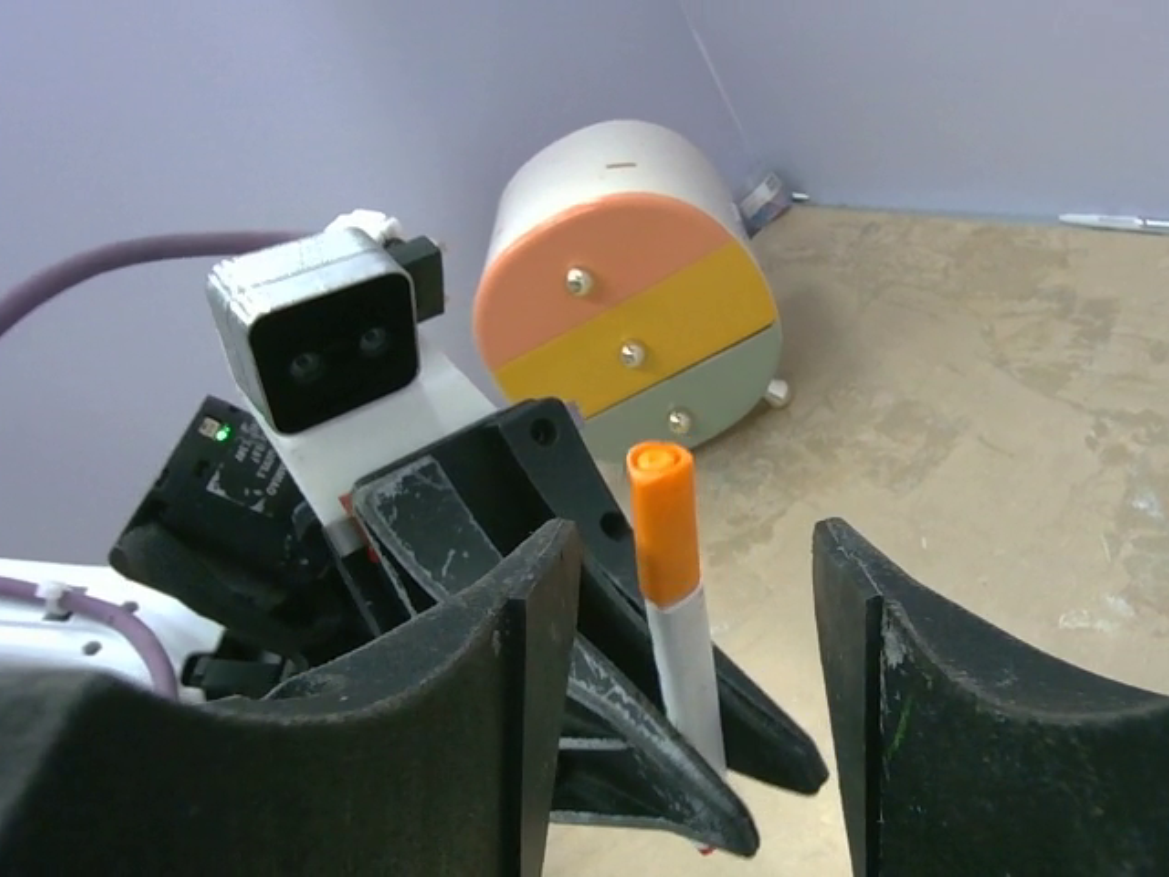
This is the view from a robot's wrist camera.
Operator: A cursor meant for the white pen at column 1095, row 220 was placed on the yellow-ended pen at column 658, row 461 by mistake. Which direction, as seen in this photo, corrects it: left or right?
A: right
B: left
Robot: A
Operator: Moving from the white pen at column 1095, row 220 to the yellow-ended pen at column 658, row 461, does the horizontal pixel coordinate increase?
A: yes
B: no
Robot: B
